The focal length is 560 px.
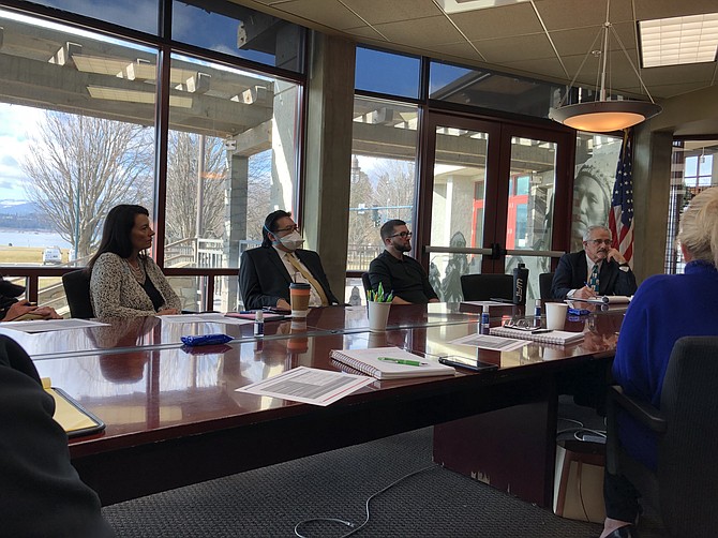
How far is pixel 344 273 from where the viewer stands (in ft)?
16.9

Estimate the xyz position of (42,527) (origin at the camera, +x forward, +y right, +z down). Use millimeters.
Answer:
(526, -295, 241)

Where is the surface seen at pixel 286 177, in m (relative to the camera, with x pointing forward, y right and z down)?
(5.13, -0.66, -0.83)

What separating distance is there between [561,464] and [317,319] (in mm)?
1175

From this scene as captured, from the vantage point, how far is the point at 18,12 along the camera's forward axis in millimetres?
3764

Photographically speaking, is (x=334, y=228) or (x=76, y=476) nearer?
(x=76, y=476)

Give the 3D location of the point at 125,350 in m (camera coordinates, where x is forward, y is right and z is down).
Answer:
(1.70, -0.70, 0.25)

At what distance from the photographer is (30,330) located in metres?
1.96

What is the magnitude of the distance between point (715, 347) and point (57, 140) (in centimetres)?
410

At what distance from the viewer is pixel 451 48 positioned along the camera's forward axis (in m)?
5.18

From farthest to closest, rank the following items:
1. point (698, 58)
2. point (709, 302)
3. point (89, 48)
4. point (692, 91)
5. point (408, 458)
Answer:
point (692, 91), point (698, 58), point (89, 48), point (408, 458), point (709, 302)

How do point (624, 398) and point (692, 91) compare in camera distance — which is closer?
point (624, 398)

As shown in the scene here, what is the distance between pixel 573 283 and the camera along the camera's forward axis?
13.9ft

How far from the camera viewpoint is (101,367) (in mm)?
1469

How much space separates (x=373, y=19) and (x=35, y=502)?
4575 mm

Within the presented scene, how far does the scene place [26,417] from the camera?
22.1 inches

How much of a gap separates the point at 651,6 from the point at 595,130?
3.80 ft

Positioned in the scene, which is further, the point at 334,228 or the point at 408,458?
the point at 334,228

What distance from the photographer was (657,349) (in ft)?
5.35

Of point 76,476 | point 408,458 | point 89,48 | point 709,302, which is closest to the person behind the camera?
point 76,476

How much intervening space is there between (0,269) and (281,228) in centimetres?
195

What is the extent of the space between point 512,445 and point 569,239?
4.84 m

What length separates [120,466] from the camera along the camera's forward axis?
49.5 inches
